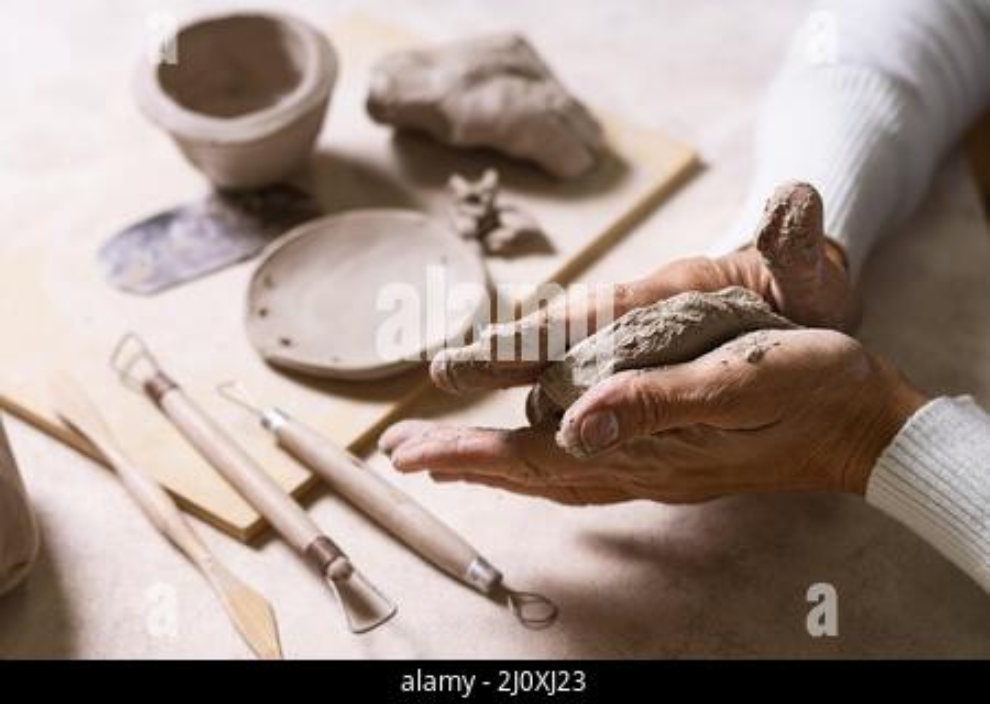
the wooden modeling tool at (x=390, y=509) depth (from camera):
73.5 cm.
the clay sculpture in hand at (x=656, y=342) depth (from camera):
66.6 cm.
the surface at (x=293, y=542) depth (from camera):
73.0 cm.
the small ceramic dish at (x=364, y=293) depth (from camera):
83.3 cm.
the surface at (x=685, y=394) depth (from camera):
65.3 cm.
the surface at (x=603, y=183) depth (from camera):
90.1 cm.
